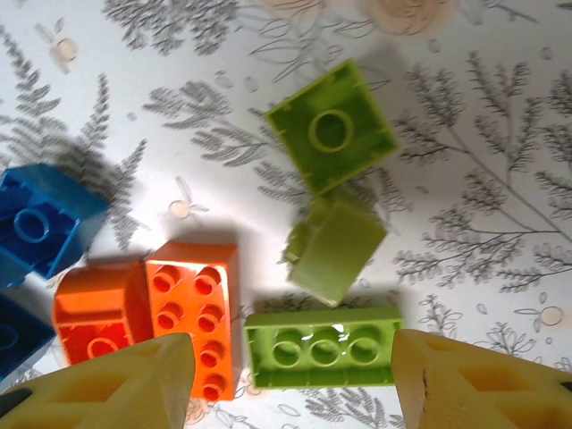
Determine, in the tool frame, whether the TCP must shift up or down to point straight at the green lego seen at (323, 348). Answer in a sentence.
In the gripper's own frame, the vertical direction toward the green lego seen at (323, 348) is down.
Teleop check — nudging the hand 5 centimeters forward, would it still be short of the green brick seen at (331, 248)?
No
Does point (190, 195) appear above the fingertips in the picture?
Yes.
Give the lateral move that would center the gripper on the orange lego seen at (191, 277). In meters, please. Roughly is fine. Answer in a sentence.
Centering the tool tip on the orange lego seen at (191, 277) calls for a sideways translation of 0.04 meters to the left.
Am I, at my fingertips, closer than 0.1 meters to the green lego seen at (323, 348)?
Yes
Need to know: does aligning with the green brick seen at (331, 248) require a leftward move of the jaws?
No
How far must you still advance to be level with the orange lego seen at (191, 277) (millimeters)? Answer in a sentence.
To be level with the orange lego seen at (191, 277), the gripper must still advance 39 millimeters.
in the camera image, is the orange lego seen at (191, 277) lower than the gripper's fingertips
No.
